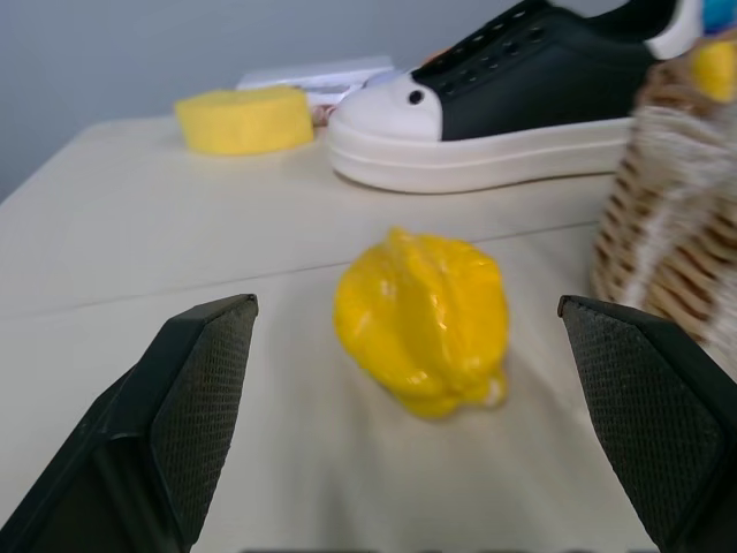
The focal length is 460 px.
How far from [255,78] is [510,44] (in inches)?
13.23

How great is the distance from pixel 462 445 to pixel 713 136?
122mm

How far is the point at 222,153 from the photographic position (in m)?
0.428

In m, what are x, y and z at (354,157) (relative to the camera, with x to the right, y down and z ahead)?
(-0.009, -0.088, 0.328)

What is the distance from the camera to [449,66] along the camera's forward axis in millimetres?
307

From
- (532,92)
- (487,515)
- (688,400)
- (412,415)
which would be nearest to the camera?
(688,400)

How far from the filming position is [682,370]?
0.214ft

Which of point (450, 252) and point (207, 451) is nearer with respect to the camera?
point (207, 451)

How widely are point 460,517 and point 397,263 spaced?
0.297ft

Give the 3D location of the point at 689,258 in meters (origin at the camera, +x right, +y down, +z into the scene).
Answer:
(0.098, -0.006, 0.136)

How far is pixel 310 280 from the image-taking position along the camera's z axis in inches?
9.96

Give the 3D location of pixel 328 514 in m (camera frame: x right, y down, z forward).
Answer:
(-0.013, 0.078, 0.148)

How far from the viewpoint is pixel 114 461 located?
5.6 centimetres

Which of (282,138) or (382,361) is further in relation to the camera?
(282,138)

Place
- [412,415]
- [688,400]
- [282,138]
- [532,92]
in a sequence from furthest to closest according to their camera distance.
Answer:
[282,138] → [532,92] → [412,415] → [688,400]

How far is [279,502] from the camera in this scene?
15.3 centimetres

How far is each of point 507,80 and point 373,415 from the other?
22.8cm

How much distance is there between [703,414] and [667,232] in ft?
0.291

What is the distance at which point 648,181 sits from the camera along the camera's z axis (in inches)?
5.44

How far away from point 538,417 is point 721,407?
11.9 cm

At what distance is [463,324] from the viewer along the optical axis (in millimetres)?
162

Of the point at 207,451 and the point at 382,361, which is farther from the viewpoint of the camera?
the point at 382,361

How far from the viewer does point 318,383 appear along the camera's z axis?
195mm
